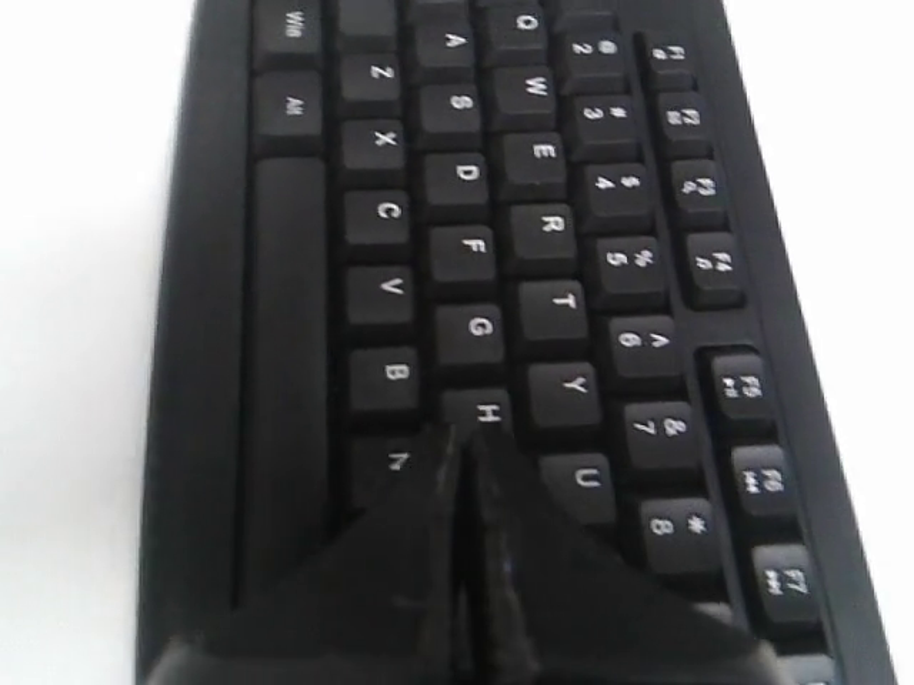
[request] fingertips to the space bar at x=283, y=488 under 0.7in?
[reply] No
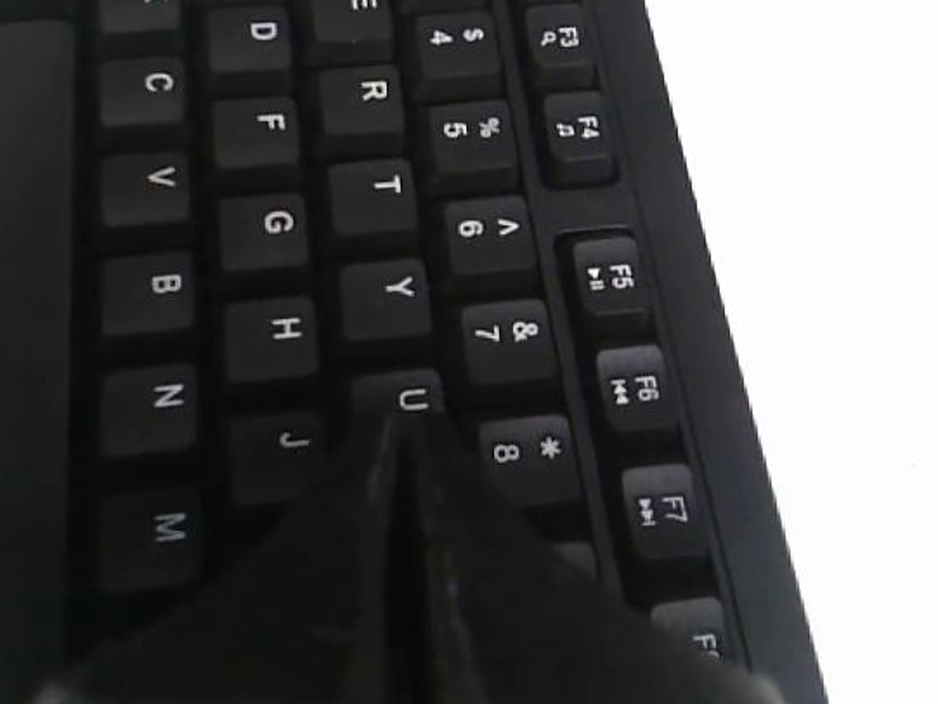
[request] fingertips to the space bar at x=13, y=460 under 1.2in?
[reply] No
